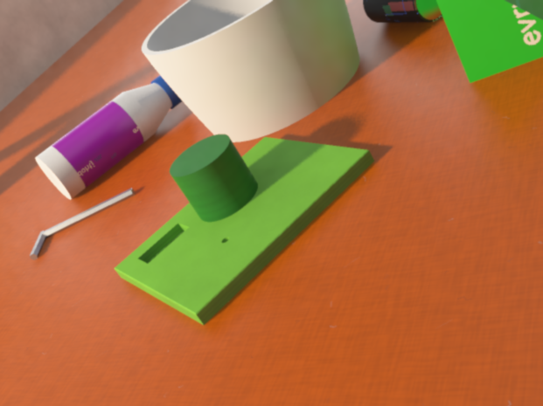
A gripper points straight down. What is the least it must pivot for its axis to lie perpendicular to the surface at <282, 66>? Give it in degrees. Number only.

81

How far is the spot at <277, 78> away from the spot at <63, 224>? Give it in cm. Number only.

20.6

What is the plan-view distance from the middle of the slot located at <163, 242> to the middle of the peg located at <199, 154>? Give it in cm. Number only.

4.8

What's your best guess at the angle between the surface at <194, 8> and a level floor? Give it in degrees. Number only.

86

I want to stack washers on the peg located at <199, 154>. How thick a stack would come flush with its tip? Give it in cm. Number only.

3.5

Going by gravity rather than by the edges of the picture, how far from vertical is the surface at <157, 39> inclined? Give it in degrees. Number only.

4

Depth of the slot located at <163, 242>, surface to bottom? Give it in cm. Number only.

0.6

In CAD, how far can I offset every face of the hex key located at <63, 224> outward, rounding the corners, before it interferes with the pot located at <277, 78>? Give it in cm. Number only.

7.3

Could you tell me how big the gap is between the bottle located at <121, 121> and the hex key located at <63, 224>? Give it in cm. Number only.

3.6

